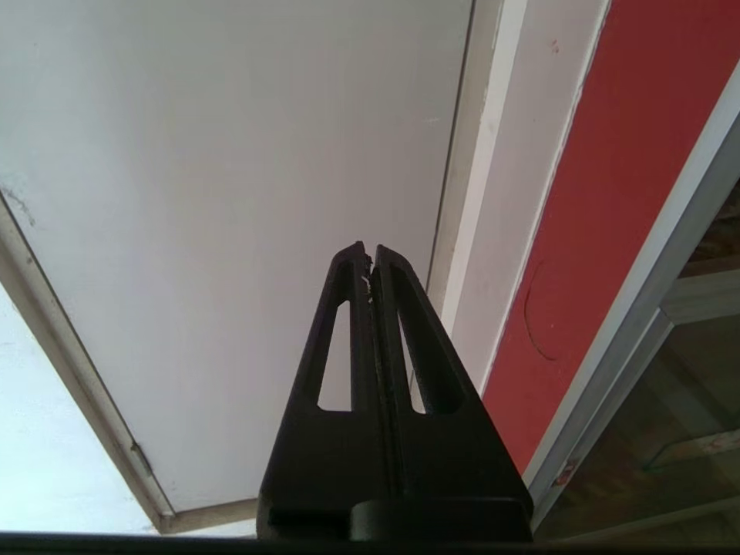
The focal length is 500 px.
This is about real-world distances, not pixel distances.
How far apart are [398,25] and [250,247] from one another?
0.310m

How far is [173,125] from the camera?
51.6 cm

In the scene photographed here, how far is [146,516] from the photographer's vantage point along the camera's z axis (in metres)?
1.004

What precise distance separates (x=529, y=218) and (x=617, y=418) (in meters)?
0.318

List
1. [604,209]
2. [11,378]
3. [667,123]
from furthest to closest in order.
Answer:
[11,378], [604,209], [667,123]

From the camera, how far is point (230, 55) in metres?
0.486

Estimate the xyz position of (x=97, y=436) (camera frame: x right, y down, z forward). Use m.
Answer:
(-0.457, 0.268, 0.800)

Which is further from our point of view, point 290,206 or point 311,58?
point 290,206

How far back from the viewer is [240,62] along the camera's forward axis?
492 millimetres

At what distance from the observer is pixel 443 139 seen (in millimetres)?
598

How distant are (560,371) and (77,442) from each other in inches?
30.26

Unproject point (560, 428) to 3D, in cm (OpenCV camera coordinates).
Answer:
(24.6, 19.7, 66.8)

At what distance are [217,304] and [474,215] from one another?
14.50 inches

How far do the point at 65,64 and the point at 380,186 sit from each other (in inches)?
14.08

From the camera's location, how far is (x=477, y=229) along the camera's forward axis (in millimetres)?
656

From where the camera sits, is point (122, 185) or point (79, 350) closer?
point (122, 185)

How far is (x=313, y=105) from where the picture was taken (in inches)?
21.17

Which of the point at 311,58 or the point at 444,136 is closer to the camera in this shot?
the point at 311,58

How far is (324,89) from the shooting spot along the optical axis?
529 mm

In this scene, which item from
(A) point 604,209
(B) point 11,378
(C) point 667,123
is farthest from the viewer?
(B) point 11,378

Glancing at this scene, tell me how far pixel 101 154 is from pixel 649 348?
63.6 centimetres

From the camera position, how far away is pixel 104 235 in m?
0.580

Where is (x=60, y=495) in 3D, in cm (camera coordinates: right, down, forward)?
(-59.2, 41.8, 90.0)
